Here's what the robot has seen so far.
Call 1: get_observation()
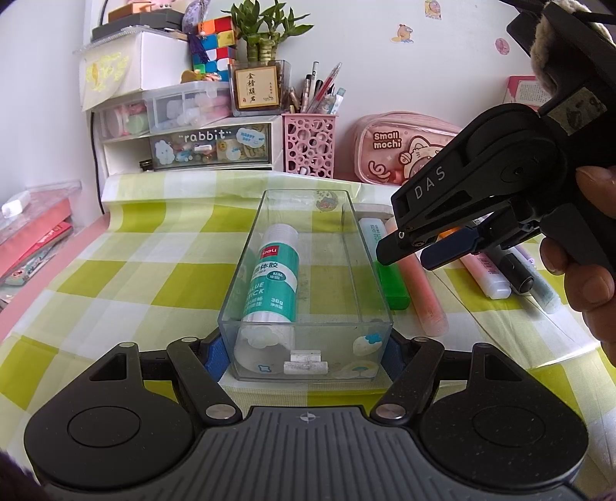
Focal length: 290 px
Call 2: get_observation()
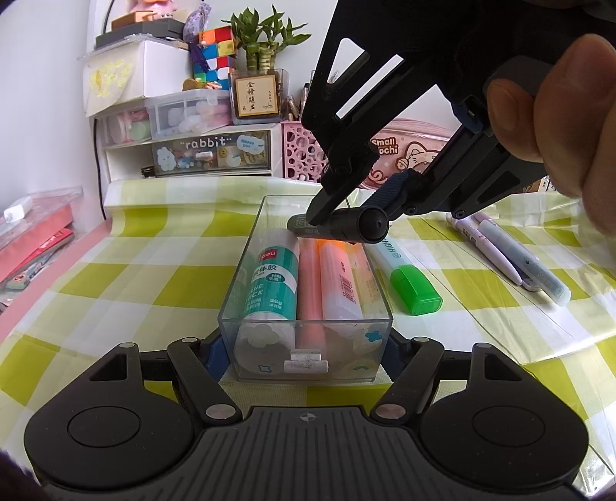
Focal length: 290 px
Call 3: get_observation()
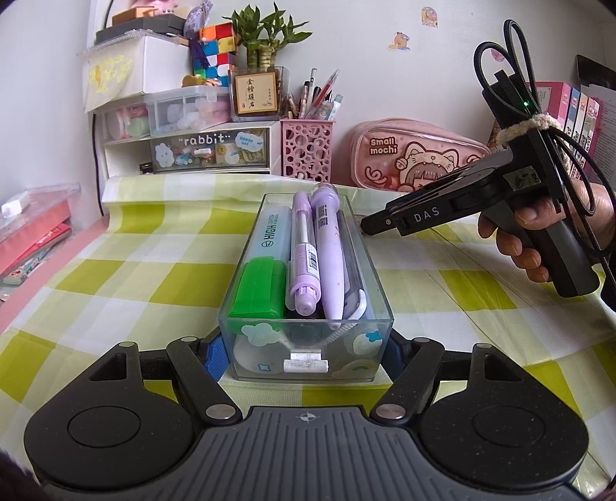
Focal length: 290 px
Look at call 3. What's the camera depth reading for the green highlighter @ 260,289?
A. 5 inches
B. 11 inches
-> A.
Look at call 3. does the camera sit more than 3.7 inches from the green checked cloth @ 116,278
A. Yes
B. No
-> A.
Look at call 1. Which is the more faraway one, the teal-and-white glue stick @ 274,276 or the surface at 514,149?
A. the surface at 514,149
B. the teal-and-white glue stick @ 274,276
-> B.
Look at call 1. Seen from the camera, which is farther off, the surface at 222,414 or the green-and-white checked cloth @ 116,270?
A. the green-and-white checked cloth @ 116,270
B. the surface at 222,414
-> A.
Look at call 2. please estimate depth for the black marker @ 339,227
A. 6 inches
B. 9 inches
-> A.
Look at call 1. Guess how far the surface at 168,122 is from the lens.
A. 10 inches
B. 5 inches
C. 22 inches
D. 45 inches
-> A.
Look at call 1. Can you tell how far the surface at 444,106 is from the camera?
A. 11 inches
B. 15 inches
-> B.
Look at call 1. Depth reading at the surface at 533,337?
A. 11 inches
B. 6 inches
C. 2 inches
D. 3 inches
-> B.
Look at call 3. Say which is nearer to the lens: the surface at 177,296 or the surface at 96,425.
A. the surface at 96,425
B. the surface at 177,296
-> A.
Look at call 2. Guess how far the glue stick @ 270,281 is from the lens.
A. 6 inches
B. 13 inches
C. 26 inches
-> A.
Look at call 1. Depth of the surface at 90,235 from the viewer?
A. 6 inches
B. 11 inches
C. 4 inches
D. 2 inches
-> B.
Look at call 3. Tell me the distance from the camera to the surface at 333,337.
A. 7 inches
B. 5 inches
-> B.
